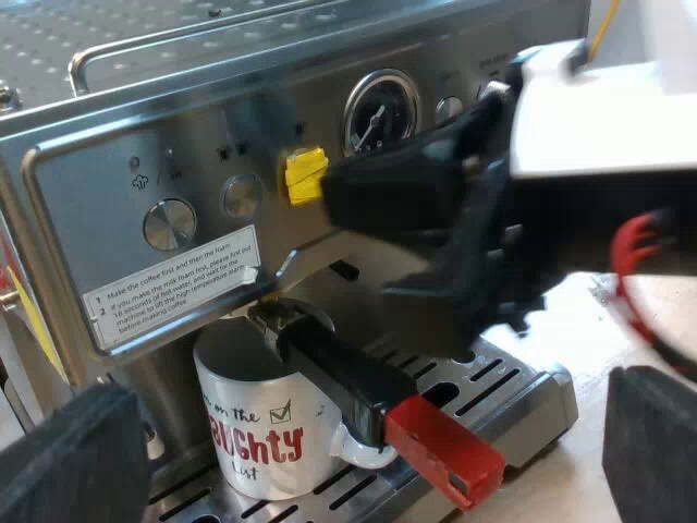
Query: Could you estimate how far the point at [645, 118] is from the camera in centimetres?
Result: ~17.9 cm
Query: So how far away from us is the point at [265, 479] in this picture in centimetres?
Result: ~39.1 cm
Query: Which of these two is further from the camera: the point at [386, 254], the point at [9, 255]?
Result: the point at [386, 254]
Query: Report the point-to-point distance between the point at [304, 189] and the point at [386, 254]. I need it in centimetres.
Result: ~22.2 cm
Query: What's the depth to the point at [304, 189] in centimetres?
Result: ~26.7 cm
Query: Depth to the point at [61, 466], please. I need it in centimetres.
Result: ~9.2 cm
